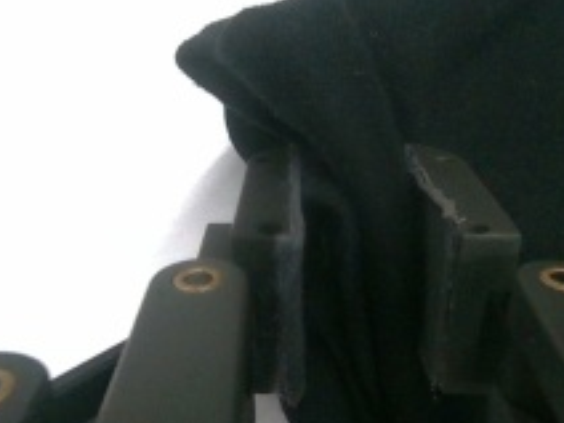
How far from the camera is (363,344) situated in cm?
8.9

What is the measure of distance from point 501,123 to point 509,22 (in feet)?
0.07

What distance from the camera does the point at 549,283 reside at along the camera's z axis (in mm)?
69

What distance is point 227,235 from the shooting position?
0.09 meters

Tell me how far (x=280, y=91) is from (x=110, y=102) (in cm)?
5.1

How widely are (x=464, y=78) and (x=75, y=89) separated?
0.08 metres

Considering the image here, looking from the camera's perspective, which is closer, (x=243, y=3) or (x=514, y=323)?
(x=514, y=323)

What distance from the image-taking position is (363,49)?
0.323 feet

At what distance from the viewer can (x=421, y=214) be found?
3.53 inches

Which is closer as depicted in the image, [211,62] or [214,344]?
[214,344]

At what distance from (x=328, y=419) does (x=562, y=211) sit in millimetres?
58

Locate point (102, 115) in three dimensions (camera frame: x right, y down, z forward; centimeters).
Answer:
(-3.9, -2.0, 12.8)

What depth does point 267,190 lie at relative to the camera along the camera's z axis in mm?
89

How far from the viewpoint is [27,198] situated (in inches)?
4.70

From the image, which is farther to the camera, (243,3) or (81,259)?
(243,3)

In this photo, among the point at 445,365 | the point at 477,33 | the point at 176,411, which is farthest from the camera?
the point at 477,33

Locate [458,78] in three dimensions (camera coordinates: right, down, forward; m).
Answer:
(0.033, -0.025, 0.107)

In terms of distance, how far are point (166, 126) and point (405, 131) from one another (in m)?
0.05

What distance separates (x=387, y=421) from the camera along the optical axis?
0.285 ft

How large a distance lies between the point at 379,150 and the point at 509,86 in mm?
34

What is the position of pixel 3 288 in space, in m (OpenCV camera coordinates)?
(-0.053, 0.015, 0.112)

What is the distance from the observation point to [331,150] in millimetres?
93

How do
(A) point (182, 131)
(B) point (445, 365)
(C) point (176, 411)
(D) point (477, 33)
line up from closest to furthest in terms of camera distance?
(C) point (176, 411) < (B) point (445, 365) < (D) point (477, 33) < (A) point (182, 131)
